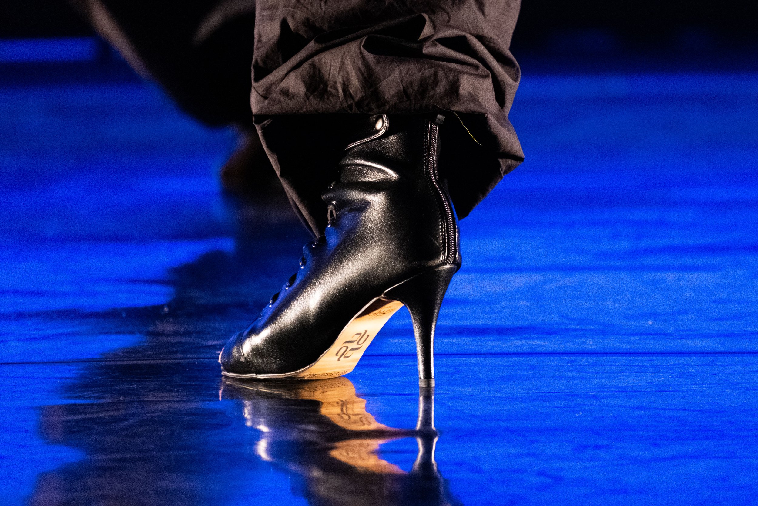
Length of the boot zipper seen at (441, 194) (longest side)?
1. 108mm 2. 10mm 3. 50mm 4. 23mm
1
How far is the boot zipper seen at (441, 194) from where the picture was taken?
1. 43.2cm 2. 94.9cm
2
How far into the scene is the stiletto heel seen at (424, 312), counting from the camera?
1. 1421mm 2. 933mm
2
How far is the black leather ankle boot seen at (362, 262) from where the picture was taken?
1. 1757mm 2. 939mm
2
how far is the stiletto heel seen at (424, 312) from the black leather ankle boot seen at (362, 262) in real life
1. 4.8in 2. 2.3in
2
